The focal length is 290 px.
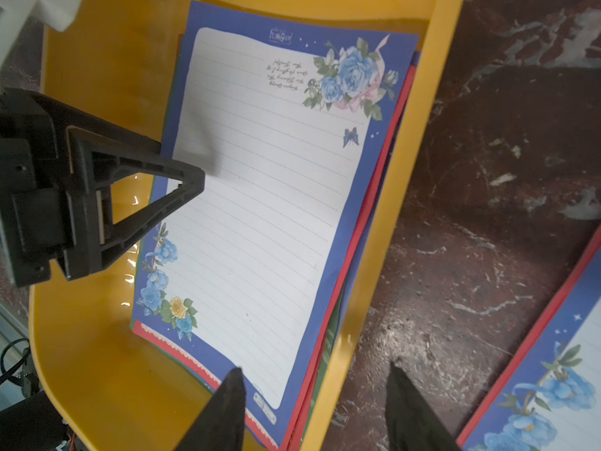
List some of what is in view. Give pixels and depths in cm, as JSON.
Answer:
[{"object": "blue floral sheet", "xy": [264, 183], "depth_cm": 19.8}]

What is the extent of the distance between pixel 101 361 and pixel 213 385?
10.5 centimetres

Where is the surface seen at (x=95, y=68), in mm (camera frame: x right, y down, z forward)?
(-150, -108, 220)

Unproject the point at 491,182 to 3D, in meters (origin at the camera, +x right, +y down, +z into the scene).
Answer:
(0.099, -0.021, 0.146)

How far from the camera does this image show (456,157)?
0.501 ft

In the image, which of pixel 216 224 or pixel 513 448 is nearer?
pixel 513 448

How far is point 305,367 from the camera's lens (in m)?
0.192

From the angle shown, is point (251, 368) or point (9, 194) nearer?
point (9, 194)

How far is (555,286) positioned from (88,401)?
0.324 meters

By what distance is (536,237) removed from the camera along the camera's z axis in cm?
14.0

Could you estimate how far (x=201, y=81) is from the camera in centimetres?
21.6

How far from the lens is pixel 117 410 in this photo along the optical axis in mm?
241

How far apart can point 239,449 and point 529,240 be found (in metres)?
0.152

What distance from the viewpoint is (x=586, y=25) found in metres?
0.122

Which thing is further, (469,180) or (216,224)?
(216,224)

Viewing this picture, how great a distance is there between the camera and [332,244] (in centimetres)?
17.2

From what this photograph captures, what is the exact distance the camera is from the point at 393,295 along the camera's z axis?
17.8 centimetres

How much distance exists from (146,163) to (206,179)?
0.189ft
